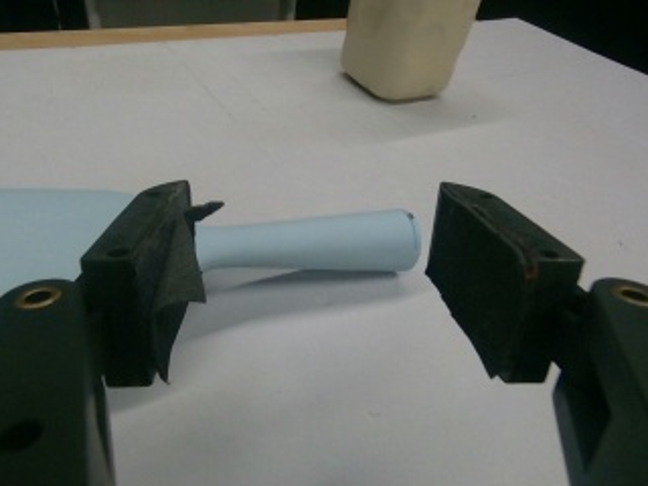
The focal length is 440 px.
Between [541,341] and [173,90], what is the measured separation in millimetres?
321

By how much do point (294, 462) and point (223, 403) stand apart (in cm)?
3.2

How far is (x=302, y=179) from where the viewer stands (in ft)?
0.891

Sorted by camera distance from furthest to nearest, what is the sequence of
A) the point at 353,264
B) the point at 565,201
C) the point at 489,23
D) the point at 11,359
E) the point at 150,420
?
the point at 489,23, the point at 565,201, the point at 353,264, the point at 150,420, the point at 11,359

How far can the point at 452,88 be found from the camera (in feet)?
1.394

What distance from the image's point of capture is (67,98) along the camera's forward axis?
29.5 cm

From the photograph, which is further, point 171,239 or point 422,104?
point 422,104

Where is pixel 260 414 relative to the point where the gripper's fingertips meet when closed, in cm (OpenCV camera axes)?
(-2.0, 6.7, 5.1)

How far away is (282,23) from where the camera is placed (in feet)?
1.753

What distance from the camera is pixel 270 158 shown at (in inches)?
11.10

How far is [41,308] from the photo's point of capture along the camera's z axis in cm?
6.7

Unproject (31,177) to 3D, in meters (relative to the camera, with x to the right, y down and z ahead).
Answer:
(-0.161, -0.036, 0.229)

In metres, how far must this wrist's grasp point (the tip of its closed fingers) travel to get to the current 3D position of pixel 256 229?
0.082

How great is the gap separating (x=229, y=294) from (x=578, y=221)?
0.228 metres

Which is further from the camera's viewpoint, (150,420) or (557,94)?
(557,94)

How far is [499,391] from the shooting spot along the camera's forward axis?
7.28 inches

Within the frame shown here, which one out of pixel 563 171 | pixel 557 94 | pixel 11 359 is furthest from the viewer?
pixel 557 94

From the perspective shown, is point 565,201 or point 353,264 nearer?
point 353,264

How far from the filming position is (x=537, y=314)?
0.082m

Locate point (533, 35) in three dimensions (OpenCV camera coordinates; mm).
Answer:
(284, -282, 616)

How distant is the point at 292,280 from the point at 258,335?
0.118 feet

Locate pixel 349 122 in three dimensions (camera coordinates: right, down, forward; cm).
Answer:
(1.9, -9.2, 33.8)

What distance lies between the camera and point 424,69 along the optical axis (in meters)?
0.364

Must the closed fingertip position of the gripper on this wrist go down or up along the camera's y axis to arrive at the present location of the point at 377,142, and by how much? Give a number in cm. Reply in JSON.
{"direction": "up", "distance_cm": 6.8}

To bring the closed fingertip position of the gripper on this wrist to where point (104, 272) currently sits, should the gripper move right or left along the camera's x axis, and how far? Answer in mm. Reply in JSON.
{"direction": "left", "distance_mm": 34}

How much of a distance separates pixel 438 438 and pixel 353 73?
1.019 ft

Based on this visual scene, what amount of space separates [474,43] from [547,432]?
1.616 ft
